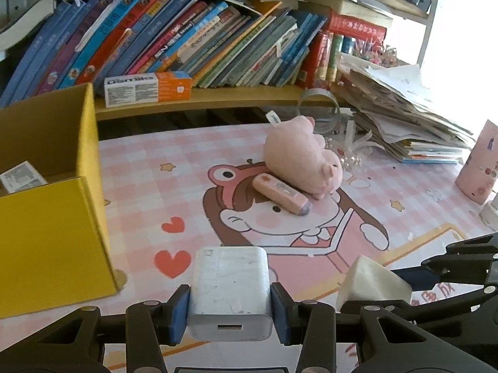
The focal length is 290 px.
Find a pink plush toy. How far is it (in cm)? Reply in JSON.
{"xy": [296, 155], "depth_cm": 33.1}
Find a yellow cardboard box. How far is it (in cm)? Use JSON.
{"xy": [1, 254], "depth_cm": 14.8}
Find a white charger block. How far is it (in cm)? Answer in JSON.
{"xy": [230, 285], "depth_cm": 14.0}
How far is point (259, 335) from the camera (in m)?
0.134
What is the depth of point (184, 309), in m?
0.122
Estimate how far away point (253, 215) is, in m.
0.320
